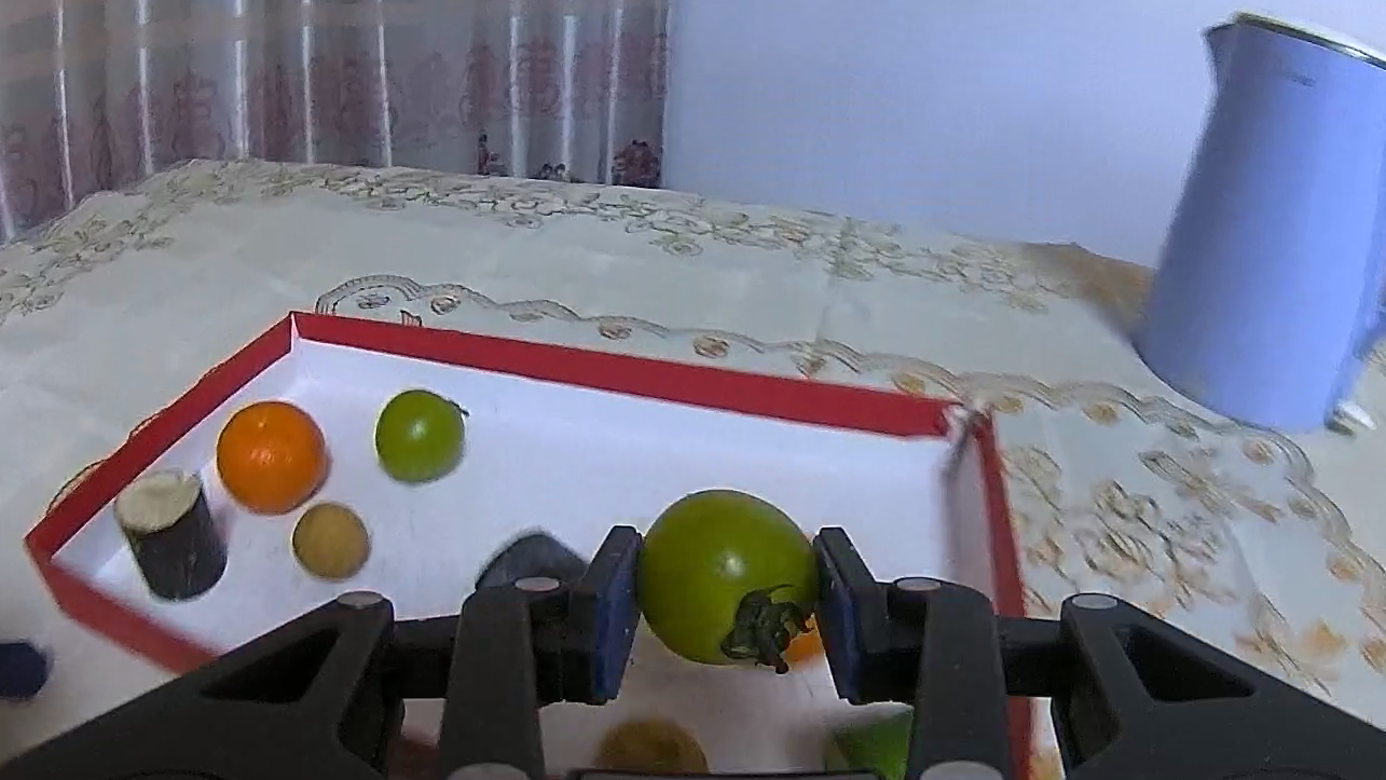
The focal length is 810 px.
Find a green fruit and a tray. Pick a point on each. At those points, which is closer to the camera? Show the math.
Green fruit: pixel (724, 568), depth ≈ 12.2 cm
Tray: pixel (580, 446), depth ≈ 32.1 cm
Comparison: 12.2 < 32.1
Closer: green fruit
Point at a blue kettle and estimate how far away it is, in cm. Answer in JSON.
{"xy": [1270, 304], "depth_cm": 37.2}
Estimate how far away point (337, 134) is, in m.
0.945
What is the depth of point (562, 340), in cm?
40.7
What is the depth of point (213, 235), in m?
0.508
